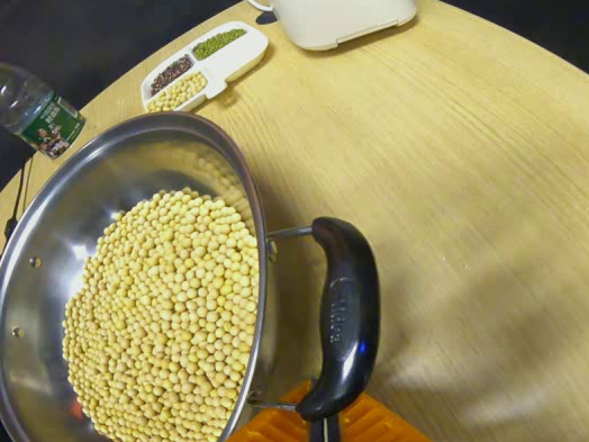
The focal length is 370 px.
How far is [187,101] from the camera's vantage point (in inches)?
12.85

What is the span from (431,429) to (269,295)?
0.357 feet

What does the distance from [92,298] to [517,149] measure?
0.330 meters

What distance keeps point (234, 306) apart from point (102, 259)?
143 mm

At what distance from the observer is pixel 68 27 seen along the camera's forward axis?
0.464 m

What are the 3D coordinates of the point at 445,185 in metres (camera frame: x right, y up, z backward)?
(0.088, 0.024, -0.196)

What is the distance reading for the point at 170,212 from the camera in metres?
0.256

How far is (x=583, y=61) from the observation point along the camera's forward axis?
46.7cm

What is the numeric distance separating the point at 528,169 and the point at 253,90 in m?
0.248

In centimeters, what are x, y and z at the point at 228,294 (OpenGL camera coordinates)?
(-3.9, -4.8, -20.4)

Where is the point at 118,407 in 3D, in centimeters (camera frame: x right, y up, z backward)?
(-12.2, -14.1, -19.2)

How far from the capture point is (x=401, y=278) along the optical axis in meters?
0.180

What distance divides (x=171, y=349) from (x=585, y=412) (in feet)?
0.771

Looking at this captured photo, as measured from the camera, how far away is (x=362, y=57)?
0.285m

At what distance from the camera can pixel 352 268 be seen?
105mm

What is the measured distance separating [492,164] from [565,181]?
4.7 cm

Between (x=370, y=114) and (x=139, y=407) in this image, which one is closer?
(x=139, y=407)

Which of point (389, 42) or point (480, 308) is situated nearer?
point (480, 308)

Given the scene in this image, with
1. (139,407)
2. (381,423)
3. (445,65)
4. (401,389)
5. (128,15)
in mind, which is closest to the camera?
(381,423)

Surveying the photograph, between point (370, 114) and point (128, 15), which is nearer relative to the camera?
point (370, 114)

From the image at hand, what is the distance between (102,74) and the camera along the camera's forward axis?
571 mm

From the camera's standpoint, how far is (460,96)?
0.733 feet

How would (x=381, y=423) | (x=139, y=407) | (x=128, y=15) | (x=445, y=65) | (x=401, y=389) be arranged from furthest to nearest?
(x=128, y=15), (x=445, y=65), (x=139, y=407), (x=401, y=389), (x=381, y=423)
